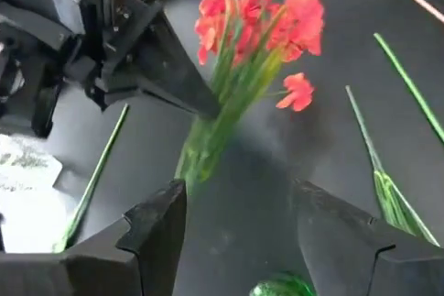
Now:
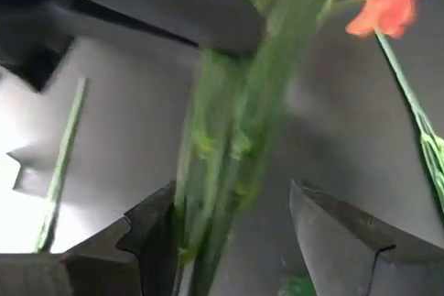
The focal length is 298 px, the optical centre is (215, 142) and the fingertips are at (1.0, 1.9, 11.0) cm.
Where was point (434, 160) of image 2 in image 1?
[381, 190]
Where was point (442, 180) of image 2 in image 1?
[386, 205]
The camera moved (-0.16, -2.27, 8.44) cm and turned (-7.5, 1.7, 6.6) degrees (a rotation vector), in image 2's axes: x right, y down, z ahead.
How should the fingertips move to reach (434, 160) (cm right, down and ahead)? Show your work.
In image 1: (381, 190)
Lens distortion: small
Corrected for the turn = (381, 190) rotated by (7.5, -1.7, -6.6) degrees = (370, 132)
Disparity in x = 370 - 434 = -64 px
Pixels from centre = 370 - 215 = 155 px
Depth = (focal length * move right - pixels from centre * move ahead) / disparity = (298 * (-0.16) - 155 * 8.44) / (-64) = (-47.68 - 1308.2) / (-64) = -1355.88 / (-64) = 21.2 cm
Right of the camera: about 15.8 cm
Down from the camera: about 1.3 cm
From the fingertips = (right, down, depth) - fingertips = (15.8, 1.3, 21.2) - (1.0, 1.9, 11.0) = (14.8, -0.6, 10.2) cm
Between the fingers? no
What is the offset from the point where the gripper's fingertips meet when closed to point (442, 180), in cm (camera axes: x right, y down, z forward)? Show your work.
In image 1: (386, 205)
Lens distortion: small
Corrected for the turn = (386, 205) rotated by (7.5, -1.7, -6.6) degrees = (376, 146)
Disparity in x = 376 - 442 = -66 px
Pixels from centre = 376 - 215 = 161 px
Depth = (focal length * move right - pixels from centre * move ahead) / disparity = (298 * (-0.16) - 161 * 8.44) / (-66) = (-47.68 - 1358.84) / (-66) = -1406.52 / (-66) = 21.3 cm
Right of the camera: about 16.5 cm
Down from the camera: about 2.7 cm
From the fingertips = (right, down, depth) - fingertips = (16.5, 2.7, 21.3) - (1.0, 1.9, 11.0) = (15.5, 0.8, 10.3) cm
Between the fingers? no
